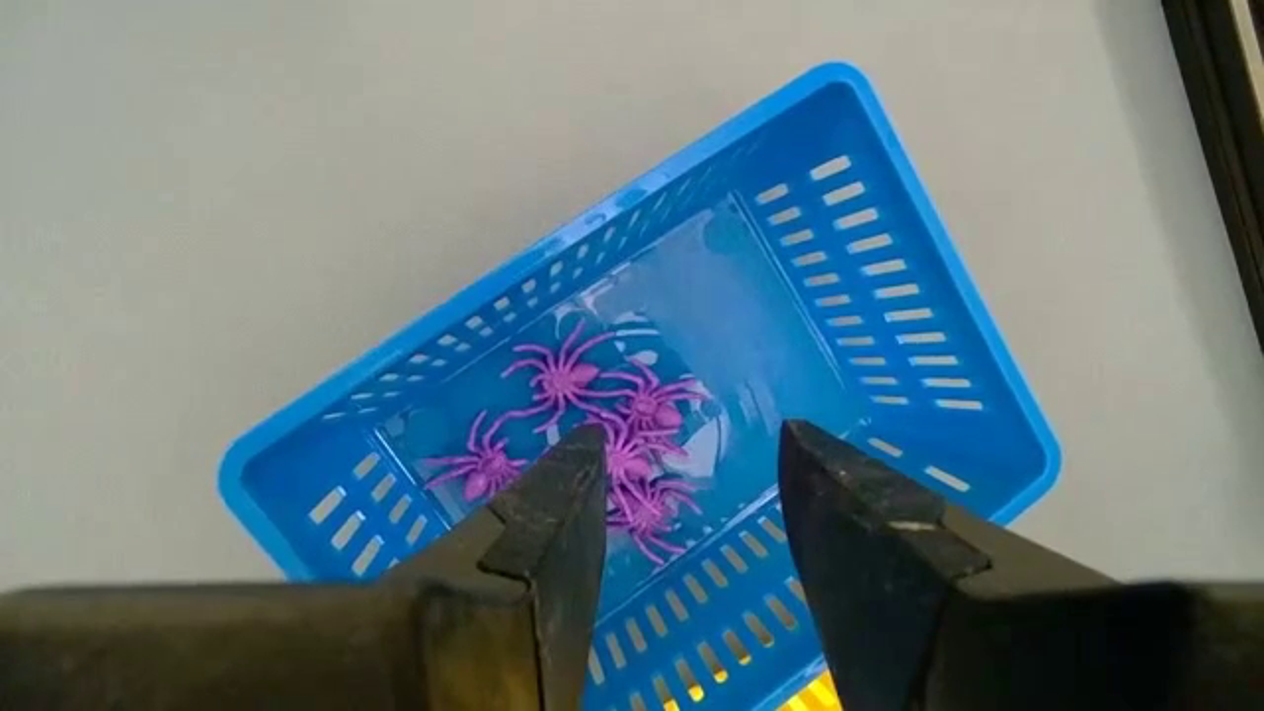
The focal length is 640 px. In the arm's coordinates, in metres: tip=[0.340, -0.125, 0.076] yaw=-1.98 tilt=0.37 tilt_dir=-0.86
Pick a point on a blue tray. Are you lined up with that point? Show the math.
Blue tray: at (919, 356)
Spot straight below the gripper: (617, 410)
Offset right in the image ≈ 0.075 m
Offset up in the image ≈ 0.017 m
Image right, in the arm's axes = (cos(yaw), sin(yaw)) = (cos(-1.98), sin(-1.98)) = (-0.398, -0.917)
Image up, in the arm's axes = (-sin(yaw), cos(yaw)) = (0.917, -0.398)
Move = offset right × image right + offset up × image up = 0.075 × (-0.398, -0.917) + 0.017 × (0.917, -0.398) = (-0.014, -0.076) m
Goal = tip + move = (0.340, -0.125) + (-0.014, -0.076) = (0.326, -0.201) m
Length of the move = √((-0.014)² + (-0.076)²) = 0.077 m
Lined up (within 0.02 m)? 0.077 ≥ 0.02, so no
